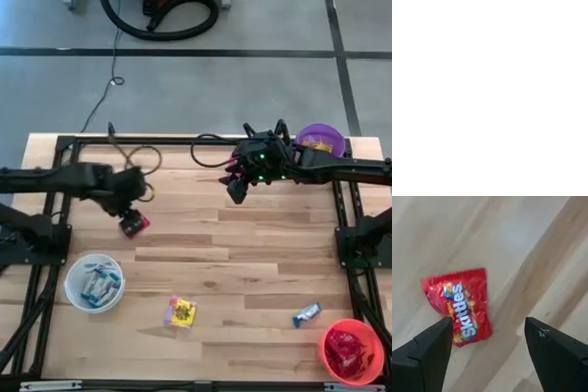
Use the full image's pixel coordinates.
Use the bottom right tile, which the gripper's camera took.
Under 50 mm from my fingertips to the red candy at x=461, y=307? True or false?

false

